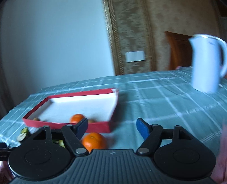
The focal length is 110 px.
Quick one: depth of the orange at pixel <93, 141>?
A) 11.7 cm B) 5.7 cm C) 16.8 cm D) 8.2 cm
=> C)
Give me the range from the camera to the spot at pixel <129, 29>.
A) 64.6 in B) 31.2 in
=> B)
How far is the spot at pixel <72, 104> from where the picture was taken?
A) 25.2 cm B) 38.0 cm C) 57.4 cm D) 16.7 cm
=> B)
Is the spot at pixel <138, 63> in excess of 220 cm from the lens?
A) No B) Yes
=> A)
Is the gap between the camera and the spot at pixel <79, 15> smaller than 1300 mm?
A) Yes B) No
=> A)
